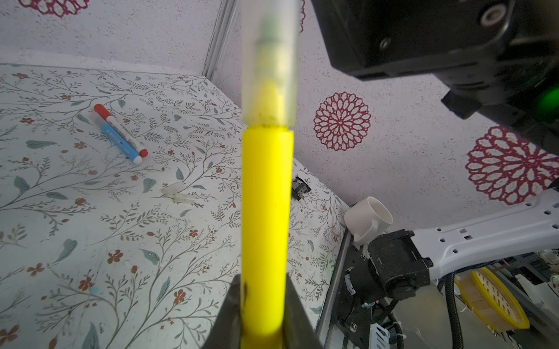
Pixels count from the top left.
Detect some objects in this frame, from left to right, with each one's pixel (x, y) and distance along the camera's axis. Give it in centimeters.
1. blue marker: [111, 134]; 36.2 cm
2. black plastic part: [299, 187]; 52.2 cm
3. white mug: [369, 218]; 48.5 cm

